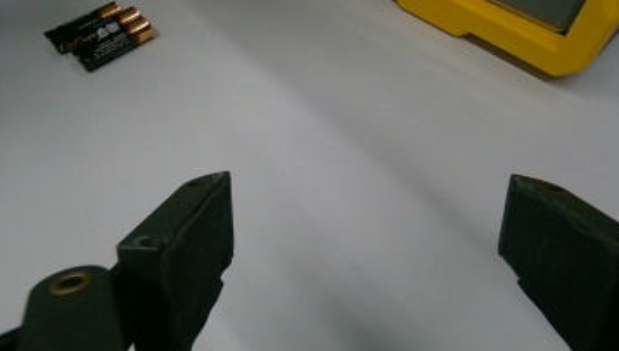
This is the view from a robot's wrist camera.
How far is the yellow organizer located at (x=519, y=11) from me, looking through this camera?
213 mm.

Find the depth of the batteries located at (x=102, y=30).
247 mm.

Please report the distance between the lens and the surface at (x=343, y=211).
176 mm.

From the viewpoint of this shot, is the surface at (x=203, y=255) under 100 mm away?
Yes.

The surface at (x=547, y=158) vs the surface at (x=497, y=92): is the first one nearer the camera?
Yes.

